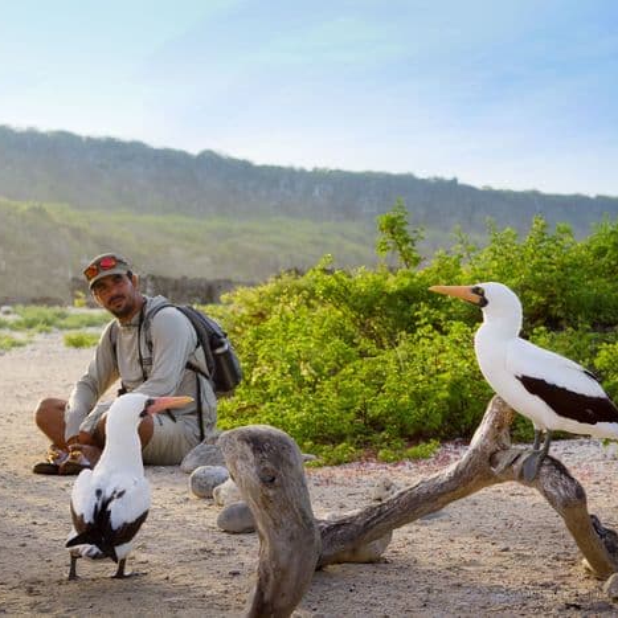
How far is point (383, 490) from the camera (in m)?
5.637
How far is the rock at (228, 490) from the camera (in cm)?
573.8
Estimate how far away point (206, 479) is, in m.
6.012
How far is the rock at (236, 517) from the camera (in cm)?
519.5
